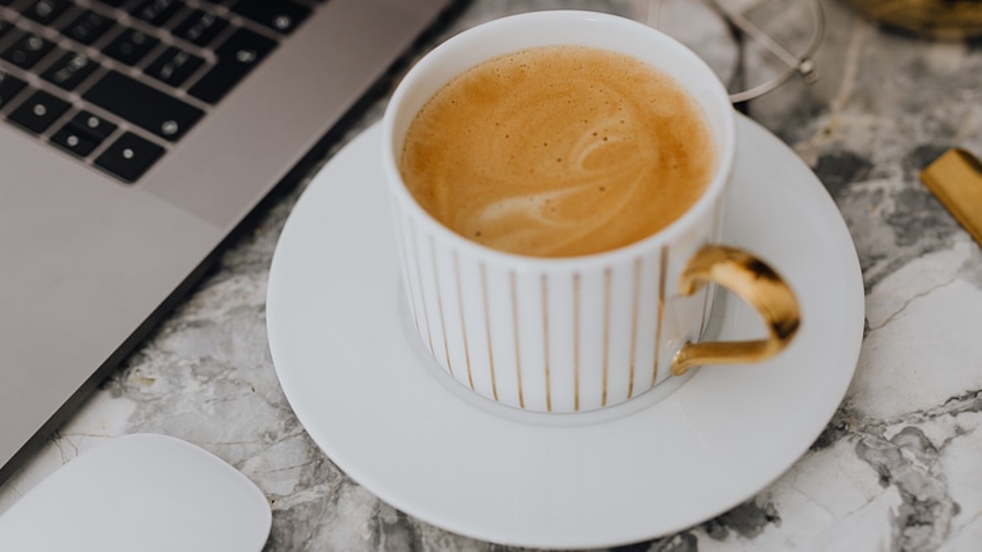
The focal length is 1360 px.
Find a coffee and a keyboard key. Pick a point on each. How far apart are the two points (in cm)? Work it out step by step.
Coffee: at (557, 153), depth ≈ 32.6 cm
Keyboard key: at (144, 106), depth ≈ 39.5 cm
Difference across the image ≈ 11.8 cm
Depth difference = 39.5 − 32.6 = 6.9 cm
Straight-line distance = √(difference across the image² + depth difference²) = √(11.8² + 6.9²) = 13.7 cm
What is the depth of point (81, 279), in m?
0.36
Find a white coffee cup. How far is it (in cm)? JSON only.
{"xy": [582, 295], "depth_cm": 29.2}
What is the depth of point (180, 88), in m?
0.40
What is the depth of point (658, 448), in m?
0.32
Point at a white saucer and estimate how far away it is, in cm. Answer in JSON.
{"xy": [555, 453], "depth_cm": 31.6}
